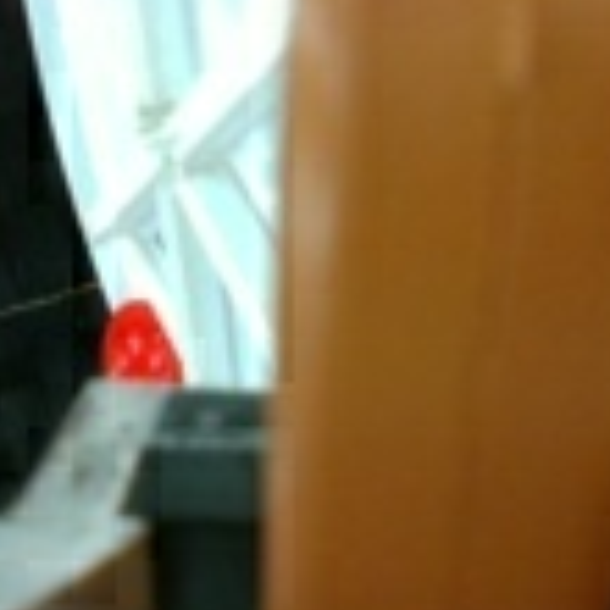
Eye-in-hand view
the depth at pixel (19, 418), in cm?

approximately 66.4 centimeters

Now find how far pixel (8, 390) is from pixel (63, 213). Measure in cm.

approximately 14.4 centimeters

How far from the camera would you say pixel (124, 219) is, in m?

approximately 0.238 meters

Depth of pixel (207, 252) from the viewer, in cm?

approximately 19.1 centimeters

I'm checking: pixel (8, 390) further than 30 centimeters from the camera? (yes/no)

yes

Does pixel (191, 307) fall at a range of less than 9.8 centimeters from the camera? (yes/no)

no

